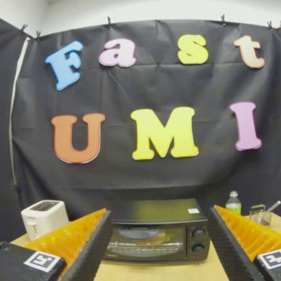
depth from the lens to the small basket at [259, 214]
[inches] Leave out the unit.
25.1

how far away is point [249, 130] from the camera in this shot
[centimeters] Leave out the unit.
100.9

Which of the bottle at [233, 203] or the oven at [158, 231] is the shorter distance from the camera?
oven

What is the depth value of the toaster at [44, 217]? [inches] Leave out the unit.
24.4

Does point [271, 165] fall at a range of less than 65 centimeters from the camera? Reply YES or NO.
NO

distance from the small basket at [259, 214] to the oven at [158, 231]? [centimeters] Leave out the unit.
44.5

